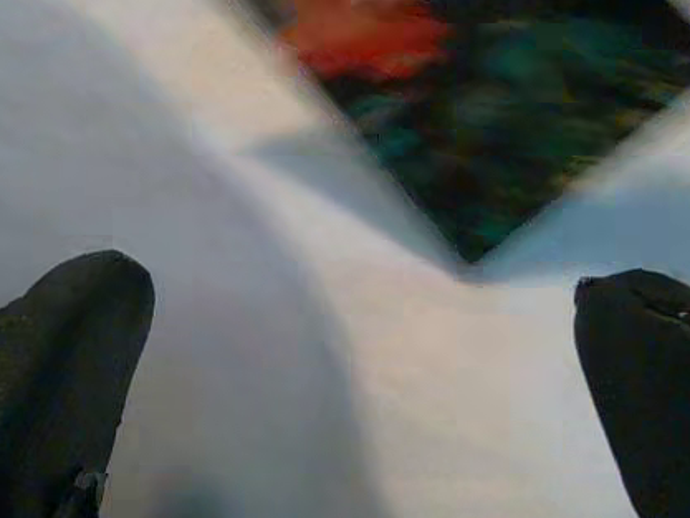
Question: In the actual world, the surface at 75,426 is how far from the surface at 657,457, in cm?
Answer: Approximately 7 cm.

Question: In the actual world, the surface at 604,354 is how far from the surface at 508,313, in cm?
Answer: Approximately 22 cm.

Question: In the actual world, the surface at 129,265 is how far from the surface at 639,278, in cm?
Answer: Approximately 7 cm.

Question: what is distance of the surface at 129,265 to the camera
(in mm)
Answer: Roughly 96 mm from the viewpoint.

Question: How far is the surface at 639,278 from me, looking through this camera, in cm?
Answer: Close to 9 cm.

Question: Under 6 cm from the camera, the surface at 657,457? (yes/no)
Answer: no

